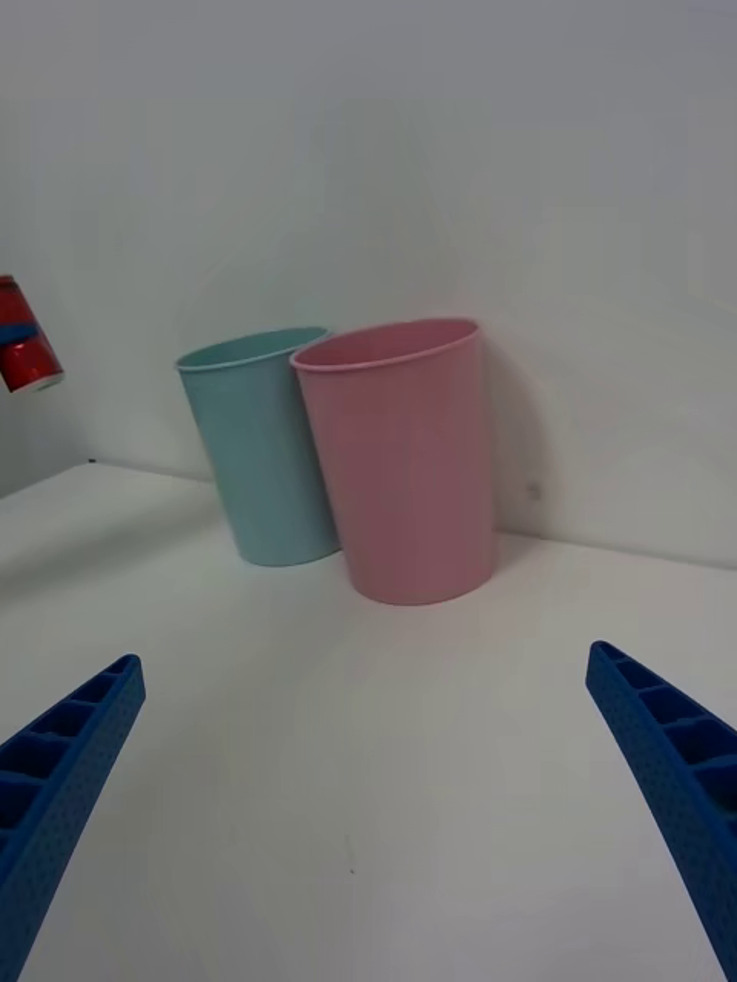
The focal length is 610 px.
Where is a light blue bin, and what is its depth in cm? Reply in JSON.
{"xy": [254, 427], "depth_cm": 57.5}
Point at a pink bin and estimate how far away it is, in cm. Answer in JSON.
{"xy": [403, 441], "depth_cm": 47.2}
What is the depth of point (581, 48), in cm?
41.1
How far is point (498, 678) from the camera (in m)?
0.44
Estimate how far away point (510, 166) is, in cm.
47.4
